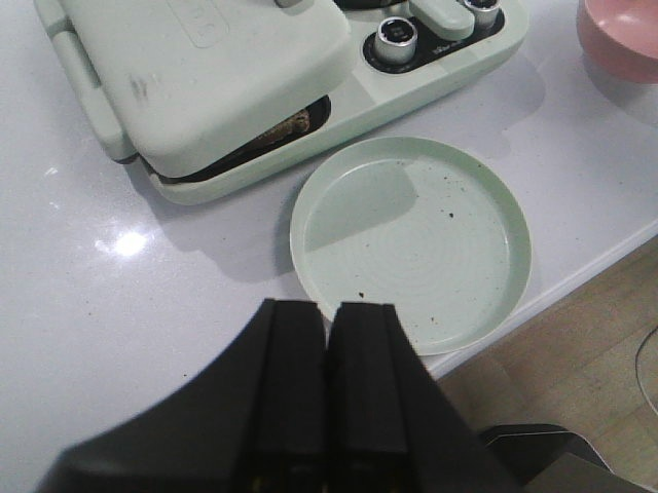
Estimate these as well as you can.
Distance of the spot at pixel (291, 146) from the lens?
I'd say 374 mm.

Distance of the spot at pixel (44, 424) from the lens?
I'd say 336 mm.

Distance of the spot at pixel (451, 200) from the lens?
I'd say 418 mm.

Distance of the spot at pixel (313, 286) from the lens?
I'd say 379 mm.

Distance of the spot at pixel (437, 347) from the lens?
I'd say 359 mm.

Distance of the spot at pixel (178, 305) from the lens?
I'd say 377 mm.

